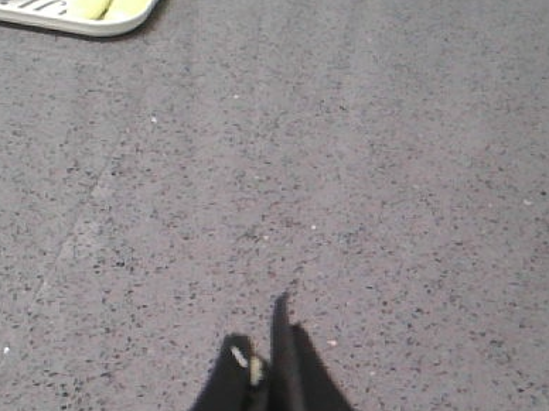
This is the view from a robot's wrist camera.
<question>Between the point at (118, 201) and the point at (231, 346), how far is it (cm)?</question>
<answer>25.0</answer>
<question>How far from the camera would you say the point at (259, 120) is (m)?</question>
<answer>0.415</answer>
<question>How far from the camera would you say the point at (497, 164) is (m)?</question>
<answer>0.407</answer>
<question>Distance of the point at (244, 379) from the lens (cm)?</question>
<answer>9.6</answer>
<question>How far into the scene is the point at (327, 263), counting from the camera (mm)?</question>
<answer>331</answer>
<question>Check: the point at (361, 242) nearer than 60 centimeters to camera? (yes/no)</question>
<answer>Yes</answer>
